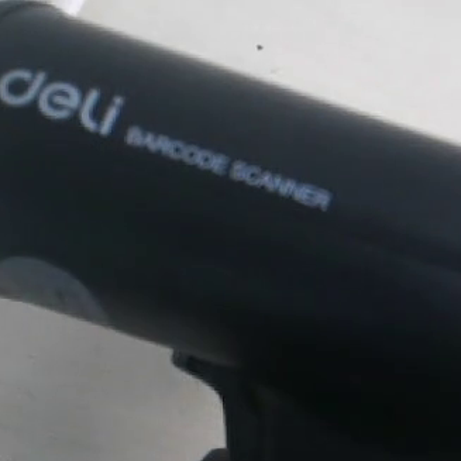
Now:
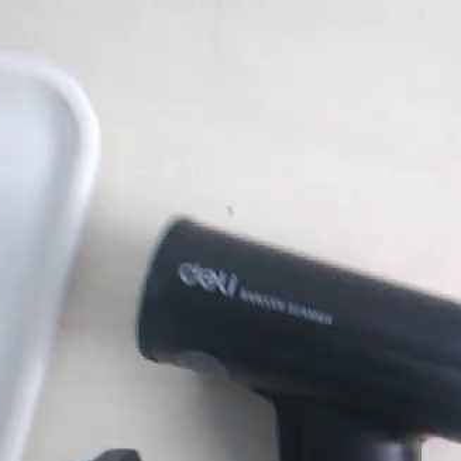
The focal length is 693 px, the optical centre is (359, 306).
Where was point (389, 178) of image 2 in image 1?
[444, 42]
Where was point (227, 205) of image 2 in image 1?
[237, 43]
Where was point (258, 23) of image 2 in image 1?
out of view
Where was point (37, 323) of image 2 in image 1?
out of view
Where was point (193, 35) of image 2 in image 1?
out of view
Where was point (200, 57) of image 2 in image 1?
out of view
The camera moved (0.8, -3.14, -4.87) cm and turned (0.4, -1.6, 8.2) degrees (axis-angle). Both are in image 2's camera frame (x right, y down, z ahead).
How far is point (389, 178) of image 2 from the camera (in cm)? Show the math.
In image 1: (444, 42)
Lens distortion: small
Corrected for the turn = (444, 42) rotated by (-0.4, 1.6, -8.2) degrees = (425, 36)
Disparity in y = 36 − 178 = -142 px
Pixels from centre = 36 − 306 = -270 px
Depth = (focal length × move down − pixels from centre × move ahead) / disparity = (693 × (-3.14) − (-270) × (-4.87)) / (-142) = (-2176.02 − 1314.9) / (-142) = -3490.92 / (-142) = 24.6 cm
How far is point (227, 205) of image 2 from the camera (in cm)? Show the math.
In image 1: (237, 43)
Lens distortion: small
Corrected for the turn = (237, 43) rotated by (-0.4, 1.6, -8.2) degrees = (222, 68)
Disparity in y = 68 − 205 = -137 px
Pixels from centre = 68 − 306 = -238 px
Depth = (focal length × move down − pixels from centre × move ahead) / disparity = (693 × (-3.14) − (-238) × (-4.87)) / (-137) = (-2176.02 − 1159.06) / (-137) = -3335.08 / (-137) = 24.3 cm
